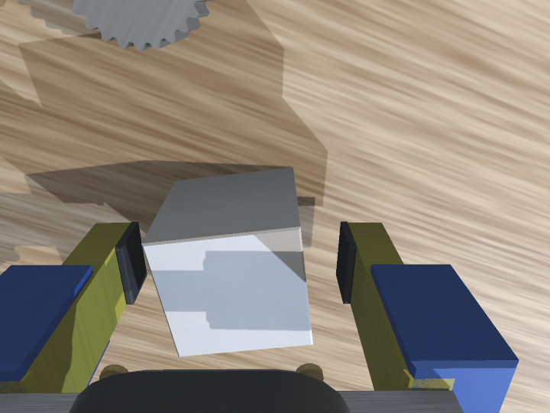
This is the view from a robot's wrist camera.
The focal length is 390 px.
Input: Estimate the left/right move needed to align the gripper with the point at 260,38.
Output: right: 0.8 cm
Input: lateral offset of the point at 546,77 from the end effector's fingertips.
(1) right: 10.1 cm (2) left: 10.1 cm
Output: 1
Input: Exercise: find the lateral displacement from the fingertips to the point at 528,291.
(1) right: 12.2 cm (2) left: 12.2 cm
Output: 1
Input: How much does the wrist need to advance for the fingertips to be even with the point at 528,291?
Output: 1.7 cm
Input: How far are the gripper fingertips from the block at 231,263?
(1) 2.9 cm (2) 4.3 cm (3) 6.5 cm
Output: 1
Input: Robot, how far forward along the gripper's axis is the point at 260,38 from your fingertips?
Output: 1.6 cm
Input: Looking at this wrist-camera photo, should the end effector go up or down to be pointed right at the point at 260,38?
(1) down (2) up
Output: 2
